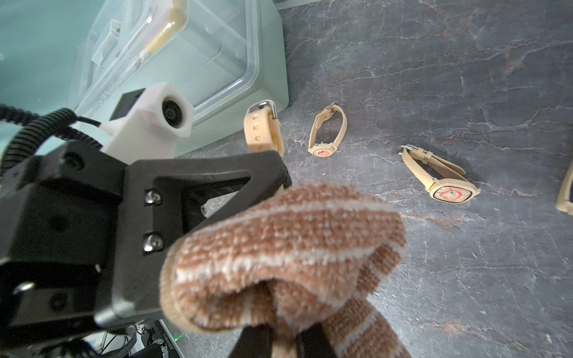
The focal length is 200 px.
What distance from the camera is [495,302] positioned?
19.3cm

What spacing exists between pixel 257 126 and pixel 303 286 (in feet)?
0.24

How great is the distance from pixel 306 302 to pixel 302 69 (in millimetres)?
365

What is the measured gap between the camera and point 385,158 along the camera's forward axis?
265 mm

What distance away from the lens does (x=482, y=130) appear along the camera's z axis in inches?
8.51

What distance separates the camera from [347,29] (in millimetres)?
321

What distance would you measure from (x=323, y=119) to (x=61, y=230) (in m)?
0.30

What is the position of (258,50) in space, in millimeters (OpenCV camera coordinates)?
(-30, -151, 262)

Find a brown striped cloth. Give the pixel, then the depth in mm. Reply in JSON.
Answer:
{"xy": [284, 245], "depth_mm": 59}

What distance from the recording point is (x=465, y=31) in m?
0.24

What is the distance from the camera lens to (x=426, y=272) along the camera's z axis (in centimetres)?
22.5

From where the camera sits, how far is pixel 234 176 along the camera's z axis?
101mm

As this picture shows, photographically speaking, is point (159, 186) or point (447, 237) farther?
point (447, 237)

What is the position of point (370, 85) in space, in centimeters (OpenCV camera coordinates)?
(12.7, -12.0, 28.9)

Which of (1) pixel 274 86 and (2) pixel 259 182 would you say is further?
(1) pixel 274 86

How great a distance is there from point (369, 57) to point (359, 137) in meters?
0.11

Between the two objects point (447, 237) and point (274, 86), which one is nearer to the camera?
point (447, 237)

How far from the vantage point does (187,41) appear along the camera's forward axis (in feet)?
0.73
